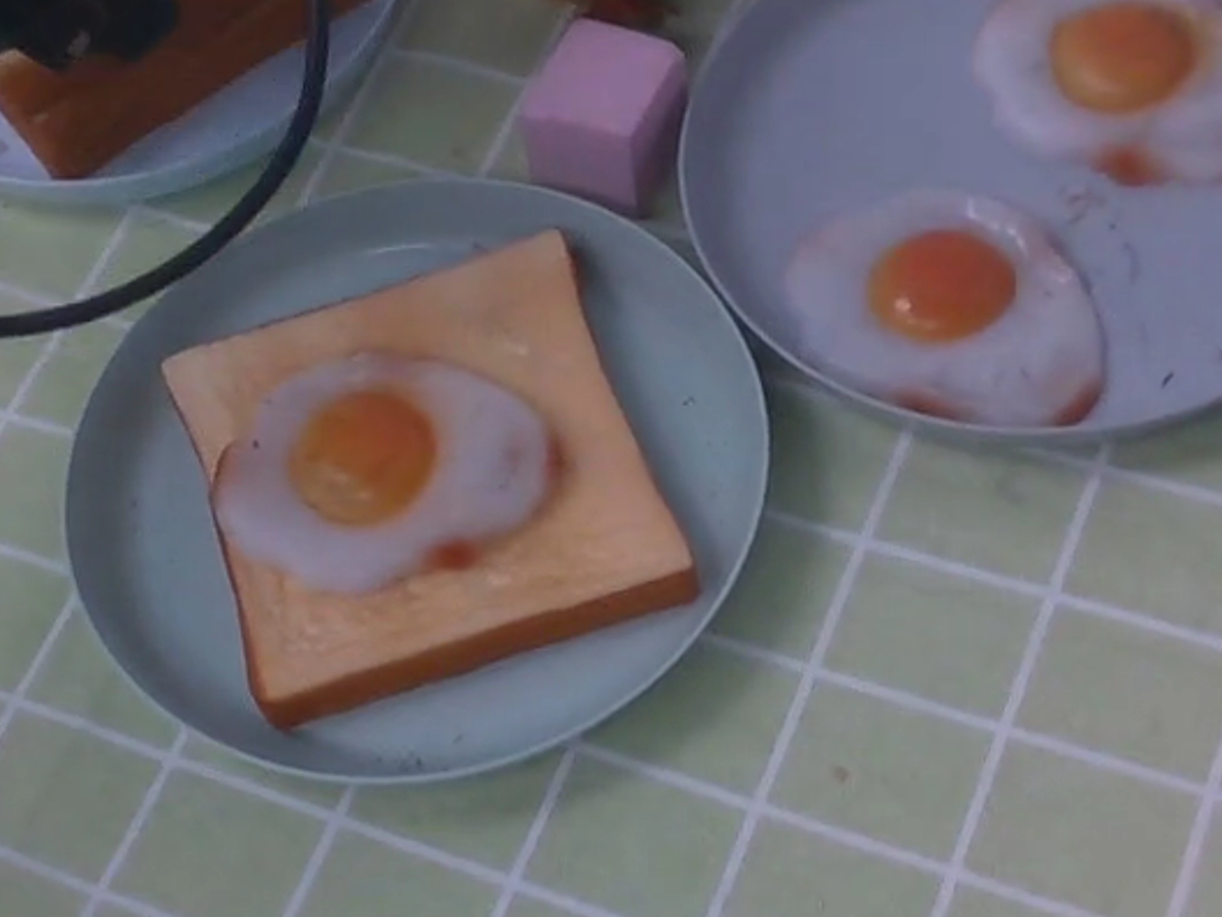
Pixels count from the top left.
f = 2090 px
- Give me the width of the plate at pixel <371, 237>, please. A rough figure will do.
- 19 centimetres.
